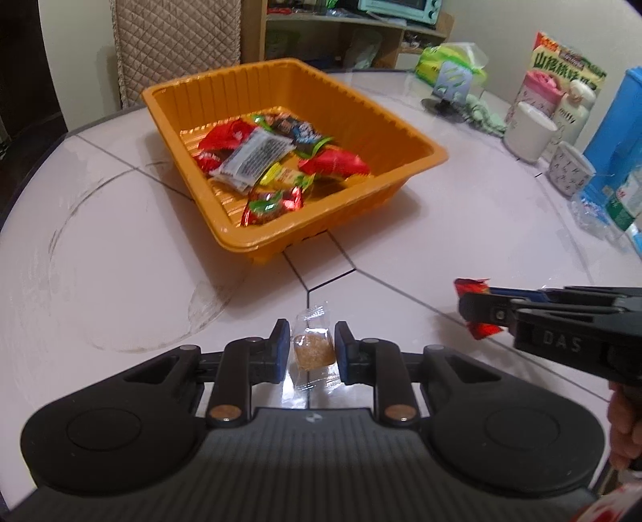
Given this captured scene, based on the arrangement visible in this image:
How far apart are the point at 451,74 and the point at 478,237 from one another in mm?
323

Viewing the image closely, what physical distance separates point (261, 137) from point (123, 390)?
0.280m

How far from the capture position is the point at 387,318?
219 millimetres

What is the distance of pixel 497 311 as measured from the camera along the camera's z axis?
156 mm

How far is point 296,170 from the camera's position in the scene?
0.303 meters

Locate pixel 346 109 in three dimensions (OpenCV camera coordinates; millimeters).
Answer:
(37, -166, 313)

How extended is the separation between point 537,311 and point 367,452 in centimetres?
12.0

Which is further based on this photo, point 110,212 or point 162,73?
point 162,73

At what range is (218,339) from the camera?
0.194 m

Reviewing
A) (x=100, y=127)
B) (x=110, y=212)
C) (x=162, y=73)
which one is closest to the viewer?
(x=110, y=212)

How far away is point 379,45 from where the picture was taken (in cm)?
102.3

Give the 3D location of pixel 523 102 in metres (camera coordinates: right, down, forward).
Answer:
(0.418, -0.303, 0.430)

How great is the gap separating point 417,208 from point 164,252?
248mm

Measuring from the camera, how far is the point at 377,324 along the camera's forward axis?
216mm

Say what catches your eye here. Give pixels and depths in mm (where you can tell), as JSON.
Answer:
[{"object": "white table", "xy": [100, 241], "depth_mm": 226}, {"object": "clear-wrapped brown candy", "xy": [313, 350]}]

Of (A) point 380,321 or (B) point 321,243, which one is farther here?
(B) point 321,243

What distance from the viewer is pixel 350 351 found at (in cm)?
10.4

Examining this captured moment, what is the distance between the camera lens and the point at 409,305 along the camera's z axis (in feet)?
0.750
